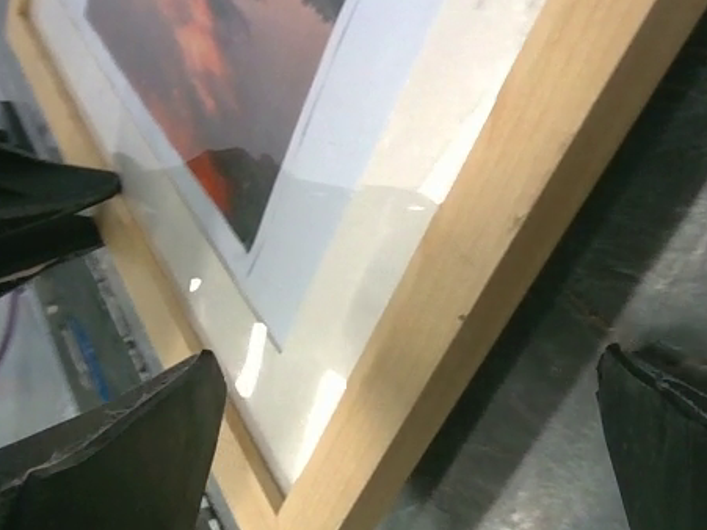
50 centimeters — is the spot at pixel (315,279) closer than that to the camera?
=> Yes.
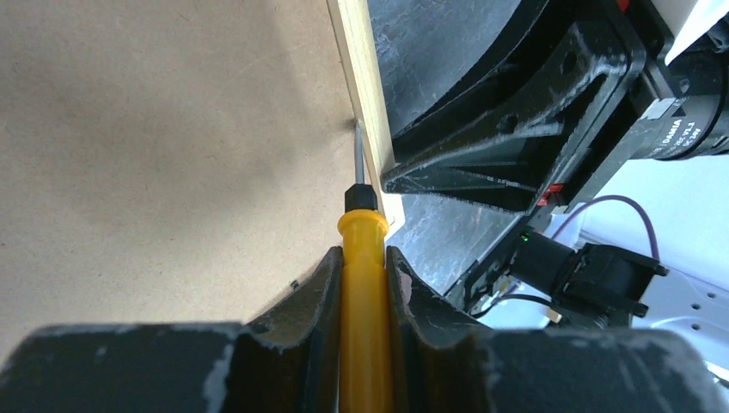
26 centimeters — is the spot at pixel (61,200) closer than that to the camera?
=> Yes.
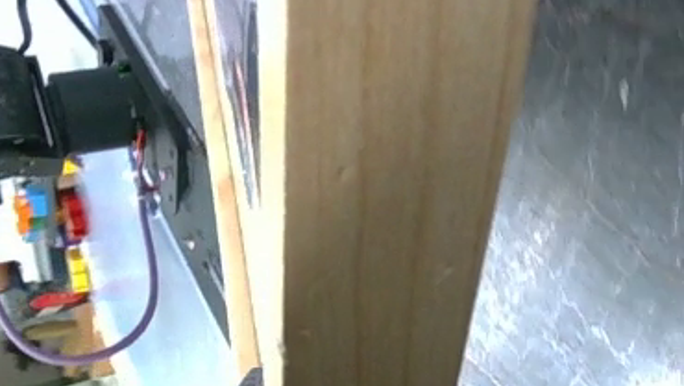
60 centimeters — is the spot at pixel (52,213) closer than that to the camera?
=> No.
